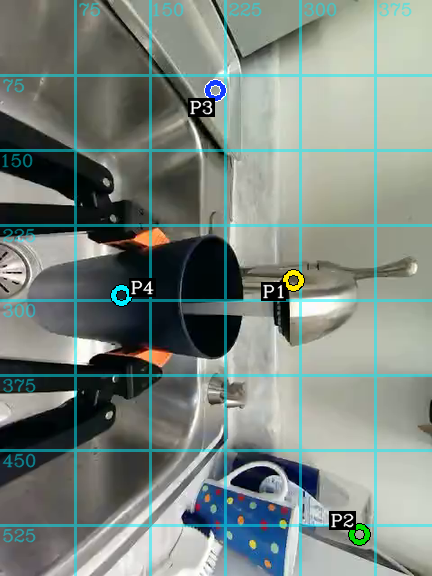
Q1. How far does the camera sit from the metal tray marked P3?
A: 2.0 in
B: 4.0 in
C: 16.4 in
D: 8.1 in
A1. C

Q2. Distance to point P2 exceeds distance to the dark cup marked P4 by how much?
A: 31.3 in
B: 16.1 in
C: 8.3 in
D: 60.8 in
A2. C

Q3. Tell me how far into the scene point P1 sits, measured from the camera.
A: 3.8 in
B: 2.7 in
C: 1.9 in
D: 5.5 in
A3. D

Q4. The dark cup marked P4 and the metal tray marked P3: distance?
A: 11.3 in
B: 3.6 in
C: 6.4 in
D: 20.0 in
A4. D

